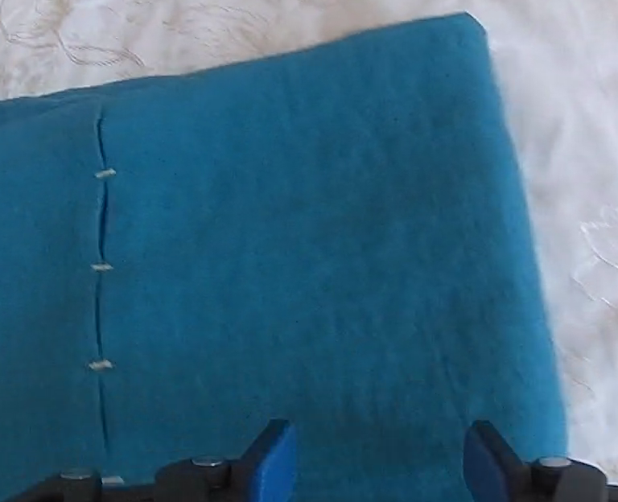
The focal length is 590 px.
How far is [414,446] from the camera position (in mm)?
177

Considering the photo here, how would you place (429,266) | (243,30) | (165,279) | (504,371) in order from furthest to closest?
(243,30)
(165,279)
(429,266)
(504,371)

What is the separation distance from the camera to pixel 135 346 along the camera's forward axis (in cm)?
21.3

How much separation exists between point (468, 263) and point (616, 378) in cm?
6.5

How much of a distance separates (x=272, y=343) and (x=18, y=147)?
0.529ft

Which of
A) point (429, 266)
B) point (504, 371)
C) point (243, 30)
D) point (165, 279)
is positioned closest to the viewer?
point (504, 371)

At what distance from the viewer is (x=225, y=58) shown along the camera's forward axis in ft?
0.946

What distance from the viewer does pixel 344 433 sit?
185mm

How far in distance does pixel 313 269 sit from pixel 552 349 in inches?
3.36

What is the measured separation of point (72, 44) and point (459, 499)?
314 millimetres

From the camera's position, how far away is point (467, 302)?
0.616ft

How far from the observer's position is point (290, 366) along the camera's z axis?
0.198m

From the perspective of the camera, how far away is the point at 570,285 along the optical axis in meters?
0.199

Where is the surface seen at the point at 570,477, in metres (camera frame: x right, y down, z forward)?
(0.041, 0.036, 0.084)

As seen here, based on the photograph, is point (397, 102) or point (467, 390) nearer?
point (467, 390)

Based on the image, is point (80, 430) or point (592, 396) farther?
point (80, 430)

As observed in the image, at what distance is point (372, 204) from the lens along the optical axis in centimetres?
21.5

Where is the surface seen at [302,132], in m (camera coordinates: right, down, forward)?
(-0.003, -0.046, 0.233)

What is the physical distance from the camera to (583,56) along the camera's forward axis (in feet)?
0.783

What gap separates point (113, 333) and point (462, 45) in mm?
177

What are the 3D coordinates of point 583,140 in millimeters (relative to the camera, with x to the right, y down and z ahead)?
(110, -47, 224)

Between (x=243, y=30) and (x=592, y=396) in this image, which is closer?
(x=592, y=396)

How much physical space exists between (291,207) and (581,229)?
0.109 metres
